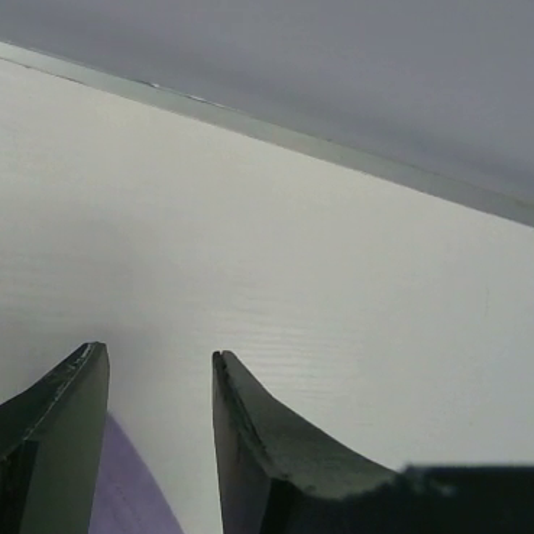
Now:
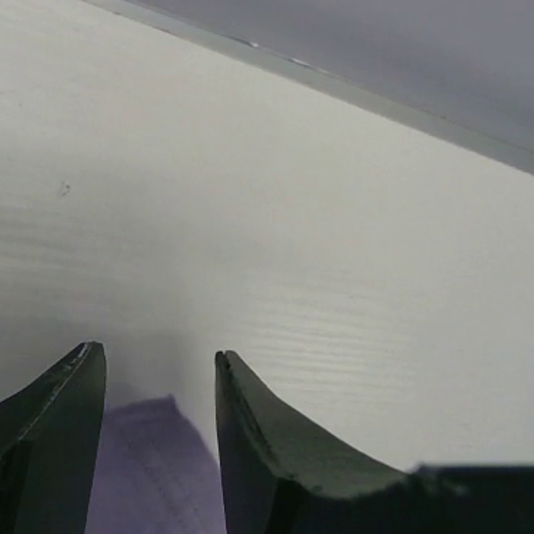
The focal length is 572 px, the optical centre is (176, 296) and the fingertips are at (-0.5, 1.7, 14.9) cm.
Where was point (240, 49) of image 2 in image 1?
[144, 92]
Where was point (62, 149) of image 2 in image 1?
out of view
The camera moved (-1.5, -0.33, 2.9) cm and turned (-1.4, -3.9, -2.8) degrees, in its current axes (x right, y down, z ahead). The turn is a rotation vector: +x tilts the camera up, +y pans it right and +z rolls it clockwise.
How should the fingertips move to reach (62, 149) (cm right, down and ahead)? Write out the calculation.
Same point in image 1: out of view, so can't triangulate
Estimated depth ≈ 16.0 cm
Right of the camera = (x - centre x) * depth / focal length = (62 - 176) * 16.0 / 572 = -3.2 cm
Down from the camera = (y - centre y) * depth / focal length = (149 - 296) * 16.0 / 572 = -4.1 cm
From the fingertips = (right, down, depth) - fingertips = (-3.2, -4.1, 16.0) - (-0.5, 1.7, 14.9) = (-2.7, -5.8, 1.1) cm
If I closed now, would that point be between the fingertips? no
